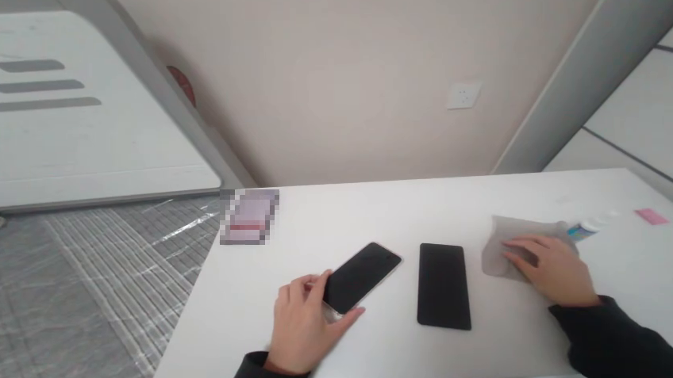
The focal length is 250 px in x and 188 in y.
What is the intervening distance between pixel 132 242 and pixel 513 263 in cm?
91.6

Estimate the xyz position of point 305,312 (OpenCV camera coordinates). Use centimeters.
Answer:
(-3.9, 21.3, 32.0)

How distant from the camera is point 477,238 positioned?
16.13 inches

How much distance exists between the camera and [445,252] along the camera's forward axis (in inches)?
15.46

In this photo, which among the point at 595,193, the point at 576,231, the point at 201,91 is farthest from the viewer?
the point at 201,91

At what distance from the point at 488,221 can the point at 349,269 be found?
0.932 ft

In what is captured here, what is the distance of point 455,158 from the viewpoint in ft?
2.992

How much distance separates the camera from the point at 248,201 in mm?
573

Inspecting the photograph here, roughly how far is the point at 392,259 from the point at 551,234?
289 mm

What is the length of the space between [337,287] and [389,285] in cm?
8.3

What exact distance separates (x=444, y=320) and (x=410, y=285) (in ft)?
0.239

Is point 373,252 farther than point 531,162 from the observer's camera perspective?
No

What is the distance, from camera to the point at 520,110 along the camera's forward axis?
2.534 feet

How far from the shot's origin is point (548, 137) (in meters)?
0.718

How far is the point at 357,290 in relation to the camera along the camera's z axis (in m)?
0.376

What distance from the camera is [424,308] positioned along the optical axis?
1.095 feet

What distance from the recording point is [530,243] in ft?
1.157

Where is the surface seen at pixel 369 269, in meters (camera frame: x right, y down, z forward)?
(0.054, 0.174, 0.397)

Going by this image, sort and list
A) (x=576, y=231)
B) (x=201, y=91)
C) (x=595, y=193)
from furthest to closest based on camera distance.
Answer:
(x=201, y=91) > (x=595, y=193) > (x=576, y=231)

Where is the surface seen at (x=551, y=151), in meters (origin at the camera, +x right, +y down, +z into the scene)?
(0.674, -0.159, 0.721)

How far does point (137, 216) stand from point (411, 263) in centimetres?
83.5

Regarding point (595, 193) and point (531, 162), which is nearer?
point (595, 193)
